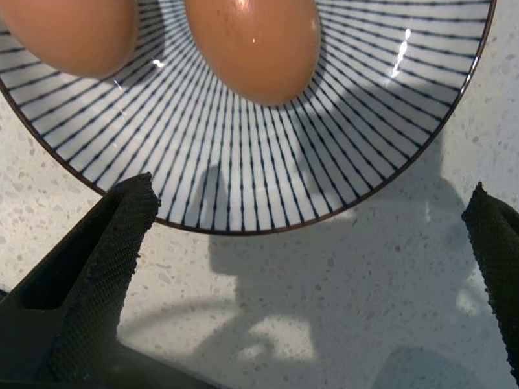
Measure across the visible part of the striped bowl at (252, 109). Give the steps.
Actual span ≈ 16.9 cm
Opposite edges: (13, 109), (453, 109)
Span in pixels = 453 - 13 = 440 px
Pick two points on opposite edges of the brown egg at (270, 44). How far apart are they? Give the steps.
Actual span ≈ 4.2 cm
Opposite edges: (197, 44), (319, 44)
Span in pixels = 319 - 197 = 122 px
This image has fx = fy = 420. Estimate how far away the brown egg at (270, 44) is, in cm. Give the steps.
Depth = focal length × actual span / span in pixels = 420 × 4.2 / 122 = 14.5 cm
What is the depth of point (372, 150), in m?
0.180
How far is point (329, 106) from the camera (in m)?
0.181
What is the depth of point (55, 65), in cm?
14.2
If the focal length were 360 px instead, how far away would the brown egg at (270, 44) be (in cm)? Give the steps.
Depth = focal length × actual span / span in pixels = 360 × 4.2 / 122 = 12.4 cm
